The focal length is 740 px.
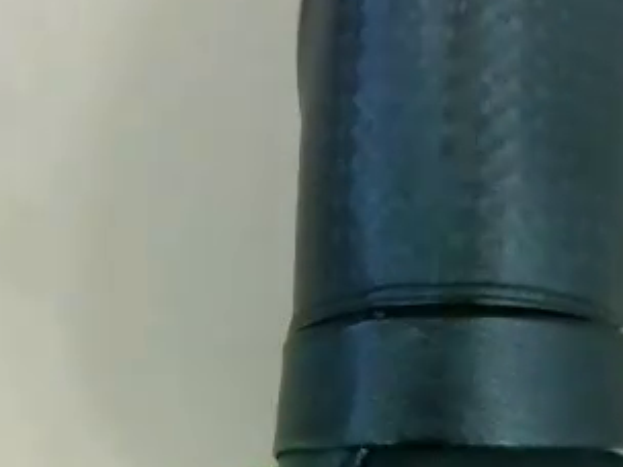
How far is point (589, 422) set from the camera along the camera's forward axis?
0.391 ft

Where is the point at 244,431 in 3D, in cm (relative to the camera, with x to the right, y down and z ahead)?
(-2.4, 7.0, 26.0)

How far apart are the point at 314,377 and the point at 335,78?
0.05m

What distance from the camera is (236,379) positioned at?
25.7 centimetres

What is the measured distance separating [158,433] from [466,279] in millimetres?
184

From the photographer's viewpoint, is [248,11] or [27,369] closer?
[248,11]

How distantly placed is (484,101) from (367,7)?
28 millimetres

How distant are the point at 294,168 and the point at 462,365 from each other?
131 millimetres

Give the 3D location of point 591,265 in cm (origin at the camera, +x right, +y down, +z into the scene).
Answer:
(4.9, 0.5, 12.4)

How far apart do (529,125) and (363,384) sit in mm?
53

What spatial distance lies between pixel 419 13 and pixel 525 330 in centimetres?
5.8

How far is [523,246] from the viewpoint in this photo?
121mm

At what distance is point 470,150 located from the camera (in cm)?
12.4

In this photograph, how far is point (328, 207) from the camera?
0.13 m

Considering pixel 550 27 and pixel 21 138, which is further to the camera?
pixel 21 138

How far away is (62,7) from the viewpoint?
0.25 meters

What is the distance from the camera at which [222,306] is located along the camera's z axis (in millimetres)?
254

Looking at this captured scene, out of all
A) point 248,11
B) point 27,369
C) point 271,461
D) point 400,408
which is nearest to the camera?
point 400,408

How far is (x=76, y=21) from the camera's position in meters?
0.25

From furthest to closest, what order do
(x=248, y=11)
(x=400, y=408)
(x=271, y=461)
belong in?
(x=271, y=461), (x=248, y=11), (x=400, y=408)

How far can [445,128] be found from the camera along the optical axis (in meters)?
0.12

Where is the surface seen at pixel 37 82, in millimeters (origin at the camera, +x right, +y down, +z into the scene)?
(-99, -57, 257)

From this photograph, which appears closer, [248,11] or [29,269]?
[248,11]
